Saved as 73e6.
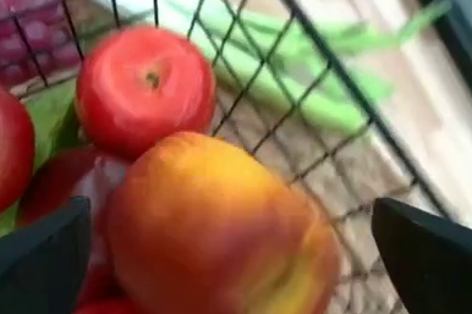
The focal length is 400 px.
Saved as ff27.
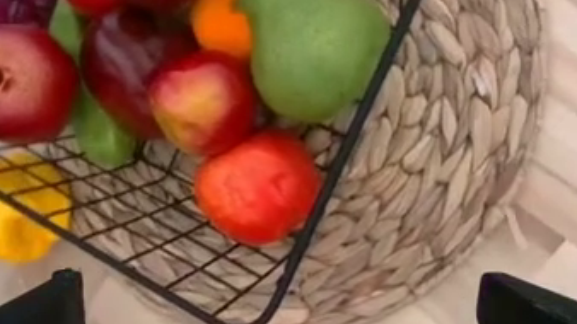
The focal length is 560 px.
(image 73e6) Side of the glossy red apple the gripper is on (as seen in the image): right
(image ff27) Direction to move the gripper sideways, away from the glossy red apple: right.
